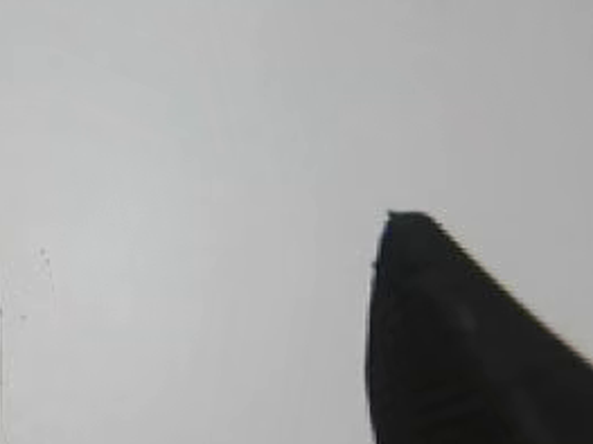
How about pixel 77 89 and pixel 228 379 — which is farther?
pixel 77 89

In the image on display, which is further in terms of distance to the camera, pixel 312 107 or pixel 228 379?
pixel 312 107

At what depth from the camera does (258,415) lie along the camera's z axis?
0.344 m

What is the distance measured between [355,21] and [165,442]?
6.85 inches

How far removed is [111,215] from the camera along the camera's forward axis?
14.60 inches

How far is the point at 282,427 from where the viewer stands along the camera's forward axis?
343 mm

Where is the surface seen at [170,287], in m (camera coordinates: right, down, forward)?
(-0.041, 0.021, 0.360)

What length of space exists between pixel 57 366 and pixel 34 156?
77 millimetres

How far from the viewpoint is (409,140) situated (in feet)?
1.295

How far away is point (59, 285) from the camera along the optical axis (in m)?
0.358

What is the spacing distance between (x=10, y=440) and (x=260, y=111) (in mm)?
141

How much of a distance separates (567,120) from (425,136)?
0.052m

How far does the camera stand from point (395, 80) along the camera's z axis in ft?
1.336

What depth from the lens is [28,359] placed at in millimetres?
345

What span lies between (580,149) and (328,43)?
0.097 meters

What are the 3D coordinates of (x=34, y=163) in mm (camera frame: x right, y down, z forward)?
(-90, -20, 378)

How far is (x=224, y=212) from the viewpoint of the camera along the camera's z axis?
1.230ft

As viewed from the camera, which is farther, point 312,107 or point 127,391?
point 312,107

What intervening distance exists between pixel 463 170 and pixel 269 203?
69 mm

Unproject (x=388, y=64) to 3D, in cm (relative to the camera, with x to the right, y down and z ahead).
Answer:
(3.4, -5.8, 41.0)

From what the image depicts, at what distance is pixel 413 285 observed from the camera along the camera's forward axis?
0.343ft
